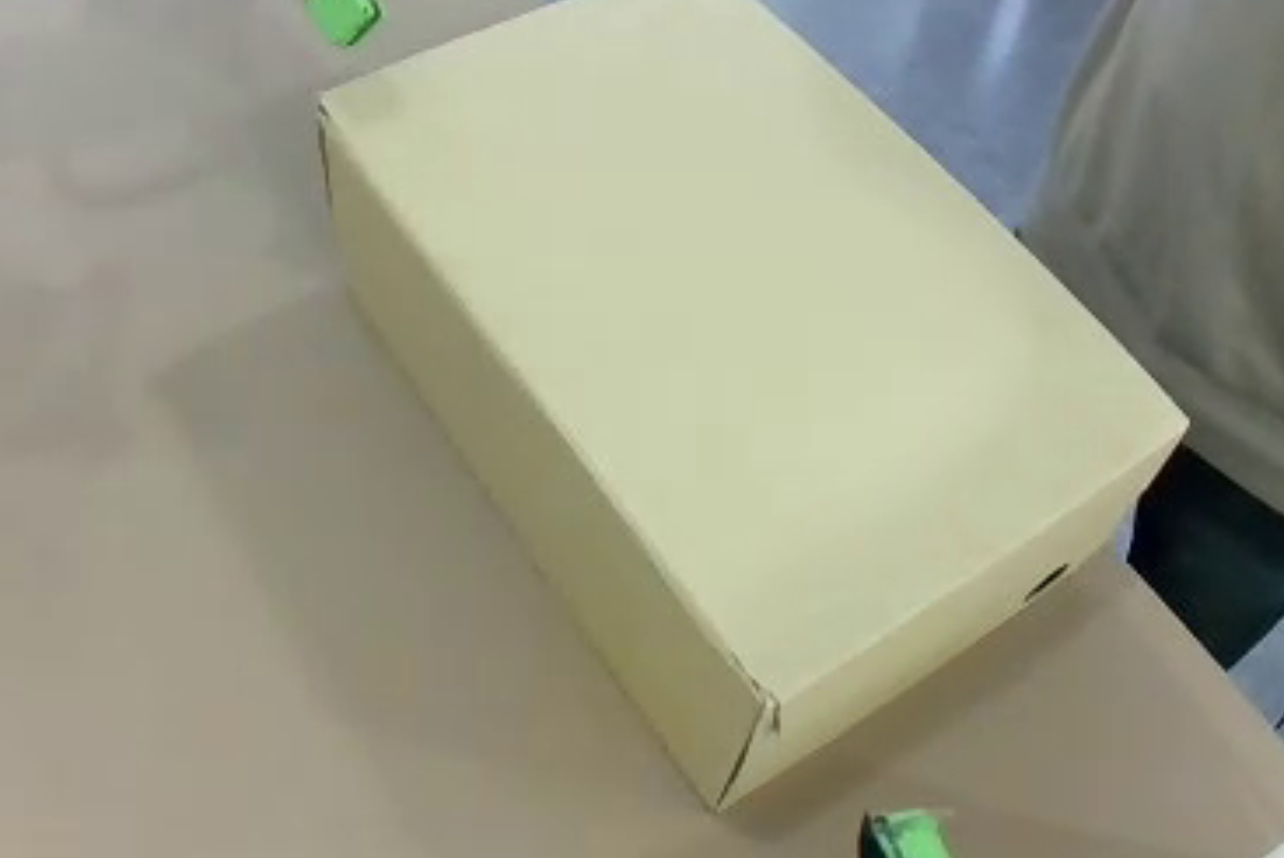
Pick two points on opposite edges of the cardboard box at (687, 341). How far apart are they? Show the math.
True size ≈ 22.1 cm
Opposite edges: (486, 482), (937, 168)
Size in the image = sqrt((937 - 486)^2 + (482 - 168)^2) = 550 px
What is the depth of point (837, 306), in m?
0.438
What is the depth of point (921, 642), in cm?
42.4
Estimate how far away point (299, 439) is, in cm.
59.2
